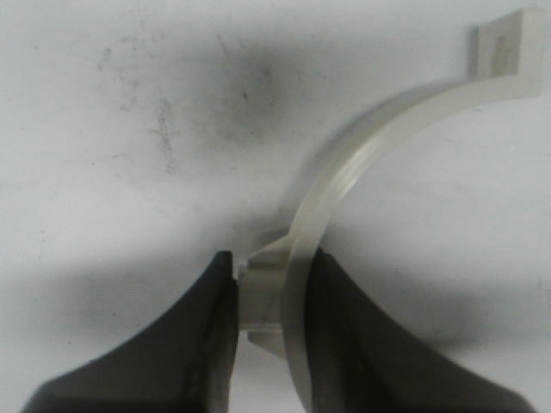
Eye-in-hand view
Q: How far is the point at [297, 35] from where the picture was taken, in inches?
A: 4.9 in.
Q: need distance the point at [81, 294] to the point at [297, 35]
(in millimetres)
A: 104 mm.
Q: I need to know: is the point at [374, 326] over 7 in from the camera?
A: No.
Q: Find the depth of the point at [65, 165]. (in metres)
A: 0.128 m.
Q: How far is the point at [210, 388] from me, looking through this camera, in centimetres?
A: 7.6 cm.
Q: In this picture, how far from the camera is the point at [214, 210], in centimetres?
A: 13.1 cm.
